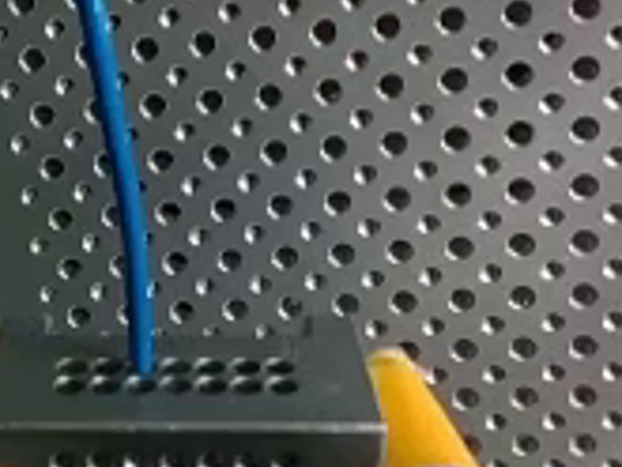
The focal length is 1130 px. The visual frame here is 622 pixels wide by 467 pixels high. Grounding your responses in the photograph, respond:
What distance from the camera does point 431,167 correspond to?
0.397 m

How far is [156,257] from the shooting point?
0.410 meters

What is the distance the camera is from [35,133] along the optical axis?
1.287 ft

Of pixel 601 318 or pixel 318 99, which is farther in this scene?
pixel 601 318

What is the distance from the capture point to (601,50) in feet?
1.230

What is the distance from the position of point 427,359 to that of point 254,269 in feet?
0.235

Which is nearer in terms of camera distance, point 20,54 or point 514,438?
point 20,54

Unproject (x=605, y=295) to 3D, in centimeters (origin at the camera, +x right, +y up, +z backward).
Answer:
(10.0, -2.1, -40.9)

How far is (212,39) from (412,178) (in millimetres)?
83

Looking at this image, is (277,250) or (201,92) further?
(277,250)

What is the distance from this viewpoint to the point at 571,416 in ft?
1.409

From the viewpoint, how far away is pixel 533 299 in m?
0.413

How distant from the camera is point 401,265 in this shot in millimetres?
408

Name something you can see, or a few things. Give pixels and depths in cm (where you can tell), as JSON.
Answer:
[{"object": "connector", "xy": [175, 401]}, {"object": "blue cable", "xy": [99, 58]}, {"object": "perforated metal table", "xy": [578, 118], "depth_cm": 38.9}]

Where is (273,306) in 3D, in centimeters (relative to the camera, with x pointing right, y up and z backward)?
(-1.4, -2.7, -41.7)

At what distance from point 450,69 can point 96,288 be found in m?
0.151

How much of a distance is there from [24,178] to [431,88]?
14.6 cm

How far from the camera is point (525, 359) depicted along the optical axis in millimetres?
421
